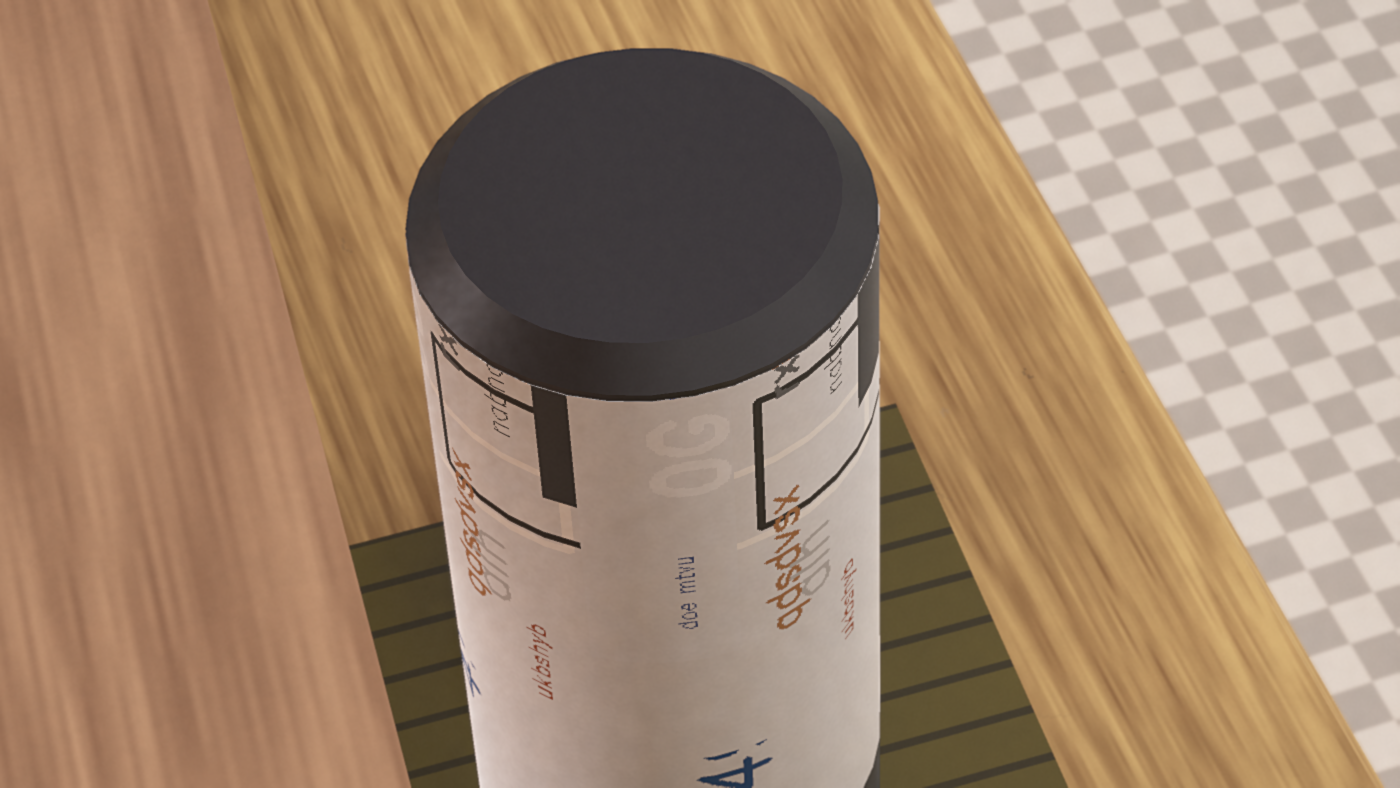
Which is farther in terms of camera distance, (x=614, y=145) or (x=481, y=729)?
(x=481, y=729)

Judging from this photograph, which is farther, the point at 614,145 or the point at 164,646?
the point at 614,145

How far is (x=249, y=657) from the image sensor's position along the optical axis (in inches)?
10.20

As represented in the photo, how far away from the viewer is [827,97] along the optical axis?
0.63 m

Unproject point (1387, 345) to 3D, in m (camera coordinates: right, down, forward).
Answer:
(0.272, -0.019, 1.552)

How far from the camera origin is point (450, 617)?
1.857 ft

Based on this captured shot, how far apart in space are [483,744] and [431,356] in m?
0.07

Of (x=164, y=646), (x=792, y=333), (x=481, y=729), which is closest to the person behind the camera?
(x=164, y=646)

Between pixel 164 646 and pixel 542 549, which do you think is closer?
pixel 164 646

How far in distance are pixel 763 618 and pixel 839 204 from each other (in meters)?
0.05

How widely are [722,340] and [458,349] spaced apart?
30 millimetres

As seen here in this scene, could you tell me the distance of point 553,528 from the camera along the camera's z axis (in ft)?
1.45

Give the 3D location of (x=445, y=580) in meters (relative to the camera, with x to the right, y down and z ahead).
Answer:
(-0.037, 0.027, 0.570)

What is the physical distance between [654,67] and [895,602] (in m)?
0.14

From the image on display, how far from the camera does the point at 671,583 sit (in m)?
0.45

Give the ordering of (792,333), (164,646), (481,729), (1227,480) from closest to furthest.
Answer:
(164,646) < (792,333) < (481,729) < (1227,480)

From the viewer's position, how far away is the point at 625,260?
16.87 inches

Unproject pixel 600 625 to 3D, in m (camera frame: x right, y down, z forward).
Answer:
(-0.012, 0.027, 0.454)

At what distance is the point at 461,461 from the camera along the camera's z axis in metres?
0.45

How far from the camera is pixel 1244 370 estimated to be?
154.6cm

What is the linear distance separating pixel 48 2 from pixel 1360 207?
1.34 meters

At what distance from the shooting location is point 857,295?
43.1cm

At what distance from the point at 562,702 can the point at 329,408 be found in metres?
0.14
